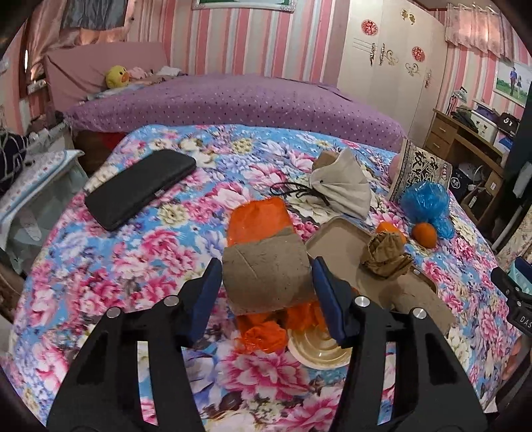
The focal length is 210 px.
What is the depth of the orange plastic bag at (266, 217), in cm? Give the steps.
True span ≈ 6.0 cm
Edge pixels: (228, 227), (288, 212)
Span in pixels = √((288 − 228)² + (227 − 212)²) = 62 px
Distance = focal length × true span ÷ span in pixels = 210 × 6.0 ÷ 62 = 20.3 cm
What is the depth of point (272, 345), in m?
0.108
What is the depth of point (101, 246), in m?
0.153
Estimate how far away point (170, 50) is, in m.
1.949
